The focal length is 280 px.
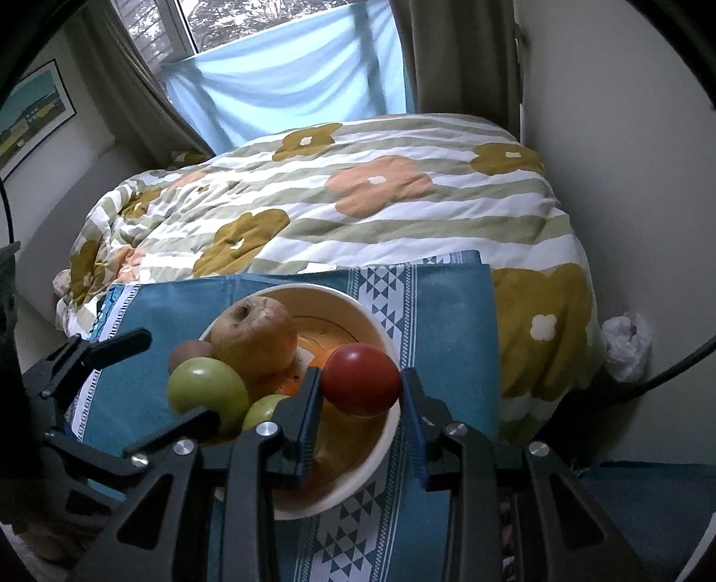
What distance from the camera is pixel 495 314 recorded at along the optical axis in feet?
0.731

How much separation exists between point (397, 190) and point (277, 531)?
707 millimetres

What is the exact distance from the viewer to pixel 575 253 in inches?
16.41

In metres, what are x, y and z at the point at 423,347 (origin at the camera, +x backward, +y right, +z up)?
(-0.225, 0.054, -0.047)

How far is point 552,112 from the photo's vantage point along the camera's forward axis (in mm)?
651

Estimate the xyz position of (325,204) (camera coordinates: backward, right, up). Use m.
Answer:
(-0.701, -0.083, 0.226)

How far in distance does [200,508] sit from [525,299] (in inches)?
19.52

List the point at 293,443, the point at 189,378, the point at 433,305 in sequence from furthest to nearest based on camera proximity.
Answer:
the point at 433,305, the point at 189,378, the point at 293,443

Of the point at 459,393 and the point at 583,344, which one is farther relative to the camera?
the point at 583,344

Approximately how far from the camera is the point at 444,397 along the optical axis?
19.4cm

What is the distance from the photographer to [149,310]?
0.341 meters

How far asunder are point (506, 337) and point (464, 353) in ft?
0.790

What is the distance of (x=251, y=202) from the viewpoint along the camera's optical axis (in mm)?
801

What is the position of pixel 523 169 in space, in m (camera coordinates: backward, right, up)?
(-0.603, 0.440, 0.330)

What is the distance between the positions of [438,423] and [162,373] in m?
0.328

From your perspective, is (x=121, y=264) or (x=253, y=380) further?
(x=121, y=264)

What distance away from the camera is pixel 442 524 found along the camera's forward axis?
13.7 cm

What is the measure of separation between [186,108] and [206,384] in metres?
1.799

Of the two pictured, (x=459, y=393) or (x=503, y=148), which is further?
(x=503, y=148)

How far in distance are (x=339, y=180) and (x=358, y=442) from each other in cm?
70.5

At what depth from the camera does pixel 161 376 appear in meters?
0.264

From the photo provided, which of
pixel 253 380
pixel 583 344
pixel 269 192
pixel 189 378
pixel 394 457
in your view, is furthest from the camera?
pixel 269 192

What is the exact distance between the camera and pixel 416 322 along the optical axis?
24.1 cm
